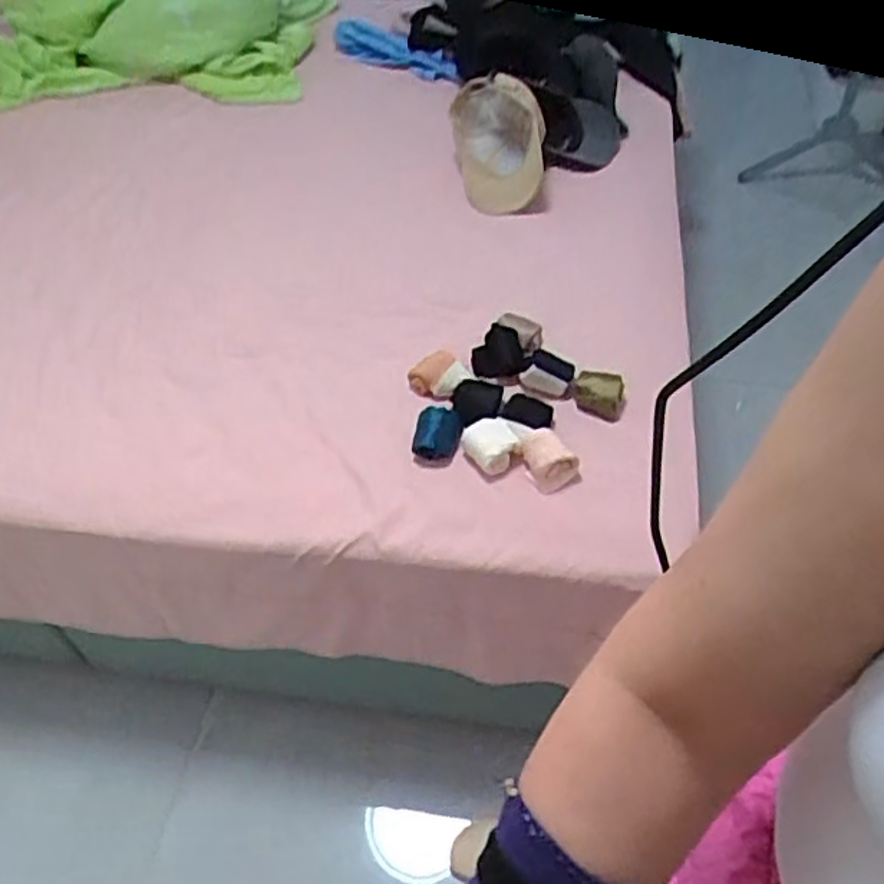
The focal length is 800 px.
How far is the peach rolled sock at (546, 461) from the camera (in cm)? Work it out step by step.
Edge pixels: (532, 430), (565, 487)
Actual size ≈ 8.4 cm
Size in pixels = sqrt((565 - 532)^2 + (487 - 430)^2) = 66 px
Distance = focal length * actual size / size in pixels = 800 * 8.4 / 66 = 101.8 cm
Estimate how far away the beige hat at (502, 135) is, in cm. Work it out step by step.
Edge pixels: (492, 76), (511, 215)
Actual size ≈ 23.7 cm
Size in pixels = sqrt((511 - 492)^2 + (215 - 76)^2) = 140 px
Distance = focal length * actual size / size in pixels = 800 * 23.7 / 140 = 135.4 cm
